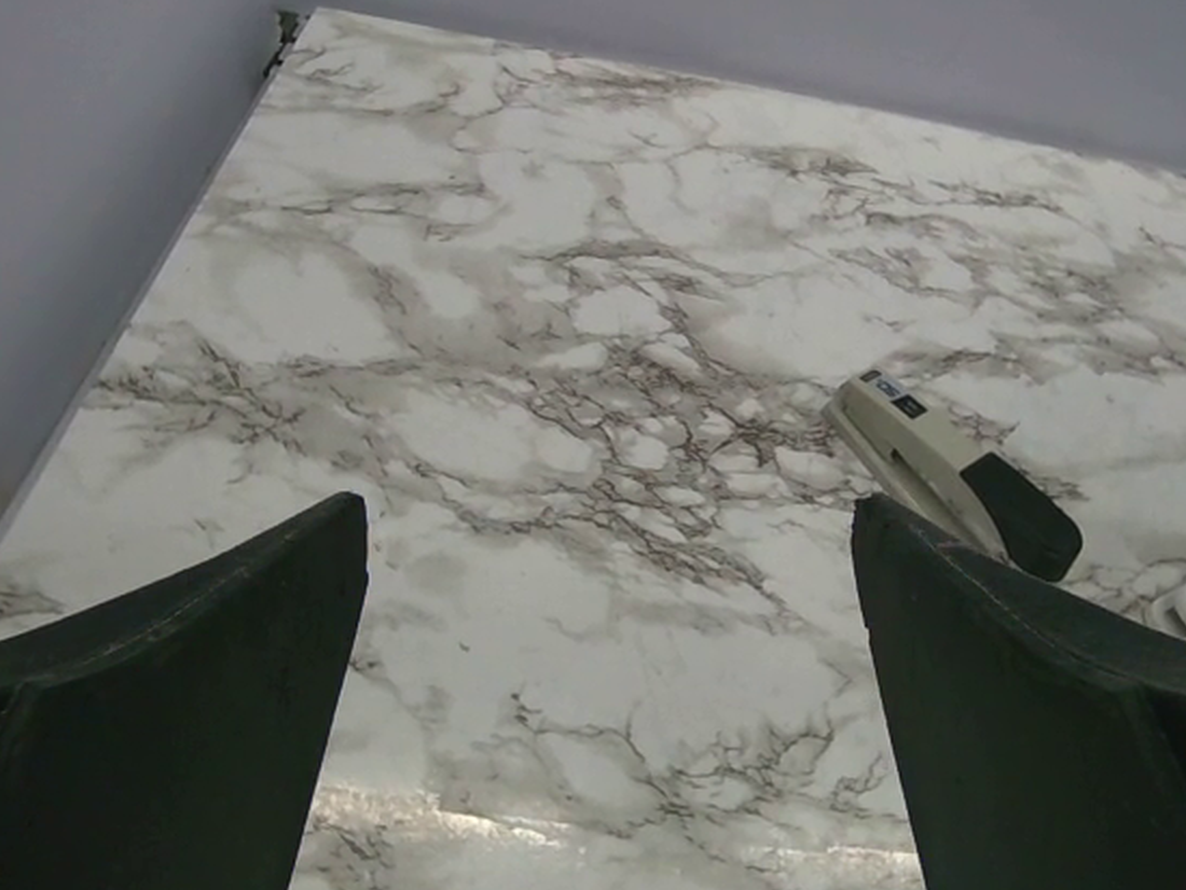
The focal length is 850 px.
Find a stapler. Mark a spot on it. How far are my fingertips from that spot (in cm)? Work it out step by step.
Where the fingertips would meet: pixel (609, 513), depth ≈ 14.9 cm
Stapler: pixel (930, 466), depth ≈ 43.7 cm
Forward = object depth - fingertip depth = 43.7 - 14.9 = 28.8 cm
Right of the fingertips ≈ 15.4 cm
Down from the fingertips ≈ 1.2 cm
Total distance = √(forward² + right² + down²) = √(28.8² + 15.4² + 1.2²) = 32.7 cm
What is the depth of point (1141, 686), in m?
0.066
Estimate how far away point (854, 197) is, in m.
0.602
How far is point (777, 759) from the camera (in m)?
0.380
